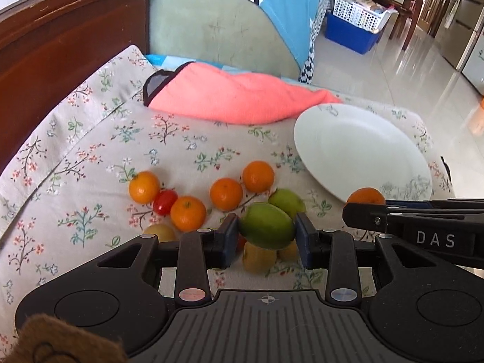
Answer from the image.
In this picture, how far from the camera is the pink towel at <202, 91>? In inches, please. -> ~13.2 inches.
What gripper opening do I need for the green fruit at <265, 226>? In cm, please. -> ~3.0 centimetres.
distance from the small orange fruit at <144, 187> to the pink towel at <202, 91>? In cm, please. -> ~16.8 centimetres.
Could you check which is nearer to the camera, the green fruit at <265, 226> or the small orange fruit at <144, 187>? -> The green fruit.
